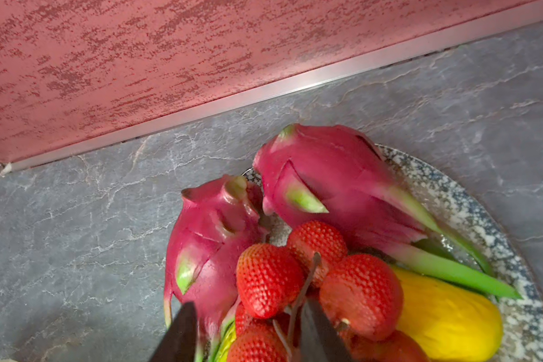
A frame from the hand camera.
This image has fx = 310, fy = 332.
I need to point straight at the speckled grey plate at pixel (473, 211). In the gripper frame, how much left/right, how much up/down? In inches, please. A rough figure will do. Move 6 inches to the right and 2 inches down.
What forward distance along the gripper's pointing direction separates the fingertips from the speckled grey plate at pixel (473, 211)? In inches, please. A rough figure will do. 5 inches forward.
